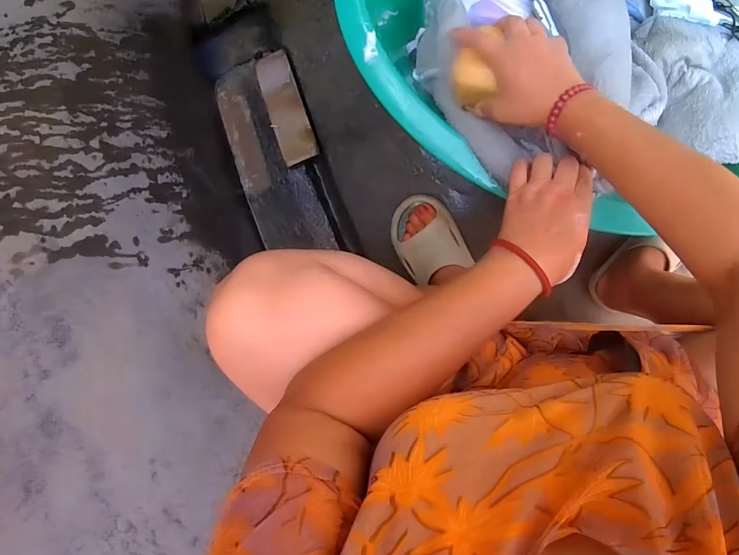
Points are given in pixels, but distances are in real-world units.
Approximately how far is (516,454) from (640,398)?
89 millimetres

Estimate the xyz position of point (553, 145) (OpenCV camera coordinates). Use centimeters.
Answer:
(19.3, -14.8, 39.1)

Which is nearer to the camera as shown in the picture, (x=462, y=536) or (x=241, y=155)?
(x=462, y=536)

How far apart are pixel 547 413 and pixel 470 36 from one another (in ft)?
1.157

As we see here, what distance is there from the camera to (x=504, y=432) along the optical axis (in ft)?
0.687

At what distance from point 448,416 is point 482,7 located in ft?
1.440

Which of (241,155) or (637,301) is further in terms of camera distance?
(241,155)

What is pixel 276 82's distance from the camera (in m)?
0.665

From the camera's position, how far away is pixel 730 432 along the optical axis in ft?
0.485

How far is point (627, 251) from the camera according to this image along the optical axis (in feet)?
1.785

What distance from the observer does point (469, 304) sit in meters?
0.316

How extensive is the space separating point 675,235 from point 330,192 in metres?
0.599

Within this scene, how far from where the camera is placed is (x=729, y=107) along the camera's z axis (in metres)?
0.319

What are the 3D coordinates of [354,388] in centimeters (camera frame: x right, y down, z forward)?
(-1.3, 8.3, 29.8)

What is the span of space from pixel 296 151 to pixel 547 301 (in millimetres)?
508

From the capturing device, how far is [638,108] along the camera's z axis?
0.374 metres

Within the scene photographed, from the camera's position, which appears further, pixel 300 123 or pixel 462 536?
pixel 300 123

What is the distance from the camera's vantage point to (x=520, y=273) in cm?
31.7

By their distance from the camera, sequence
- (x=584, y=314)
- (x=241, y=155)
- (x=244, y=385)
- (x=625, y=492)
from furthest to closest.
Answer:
1. (x=241, y=155)
2. (x=584, y=314)
3. (x=244, y=385)
4. (x=625, y=492)

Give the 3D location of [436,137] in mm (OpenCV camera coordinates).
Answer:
(70, -157, 429)

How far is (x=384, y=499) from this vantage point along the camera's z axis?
7.40 inches

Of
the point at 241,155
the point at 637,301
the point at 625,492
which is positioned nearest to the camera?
the point at 625,492

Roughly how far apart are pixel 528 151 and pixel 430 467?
353mm
